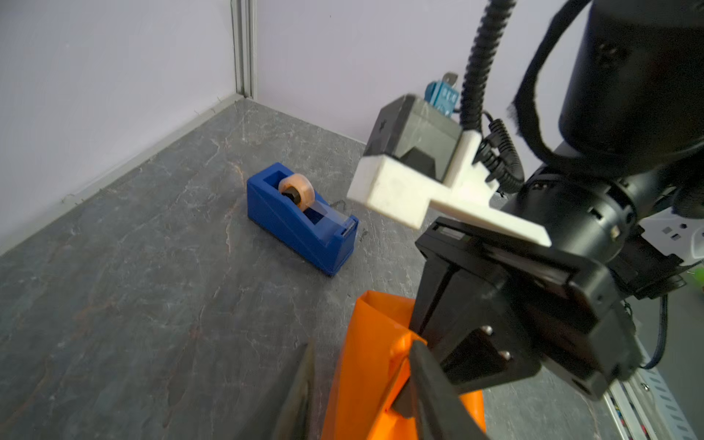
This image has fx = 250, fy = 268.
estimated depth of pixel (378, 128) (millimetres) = 109
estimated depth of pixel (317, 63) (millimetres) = 568
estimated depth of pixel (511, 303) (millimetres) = 116
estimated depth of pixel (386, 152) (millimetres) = 94
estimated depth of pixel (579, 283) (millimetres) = 91
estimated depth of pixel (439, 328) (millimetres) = 125
